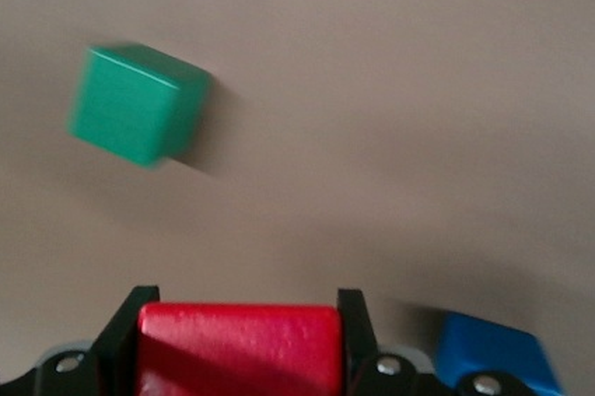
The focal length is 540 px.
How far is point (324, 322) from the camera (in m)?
0.130
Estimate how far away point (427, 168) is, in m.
0.293
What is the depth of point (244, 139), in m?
0.308
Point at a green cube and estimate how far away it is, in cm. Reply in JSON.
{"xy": [136, 104], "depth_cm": 26.2}
